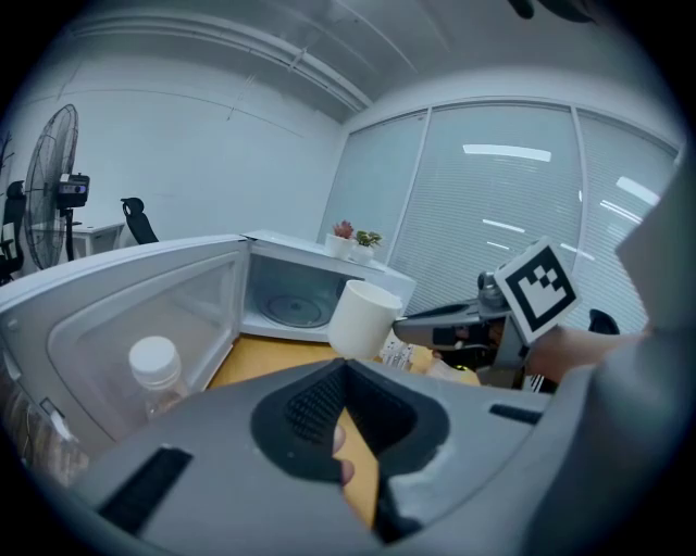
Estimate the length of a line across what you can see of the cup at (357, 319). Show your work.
Physical size ≈ 7.3 cm
Endpoints: (335, 310), (388, 333)
Size in the image = √((388 - 335)² + (333 - 310)²) = 58 px
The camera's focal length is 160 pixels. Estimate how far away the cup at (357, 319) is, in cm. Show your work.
Depth = focal length × physical size / size in the image = 160 × 7.3 / 58 = 20.1 cm
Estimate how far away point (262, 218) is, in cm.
168.7
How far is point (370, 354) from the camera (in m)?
0.197
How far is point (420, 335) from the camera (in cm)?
16.3
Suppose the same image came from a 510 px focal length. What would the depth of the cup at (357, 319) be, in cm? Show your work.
Depth = focal length × physical size / size in the image = 510 × 7.3 / 58 = 64.2 cm
